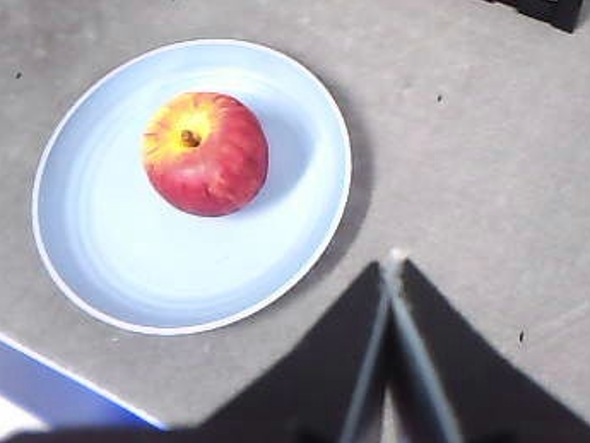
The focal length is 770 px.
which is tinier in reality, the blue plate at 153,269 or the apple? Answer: the apple
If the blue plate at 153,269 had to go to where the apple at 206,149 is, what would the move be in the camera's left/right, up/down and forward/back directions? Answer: right 4 cm, up 7 cm, back 4 cm
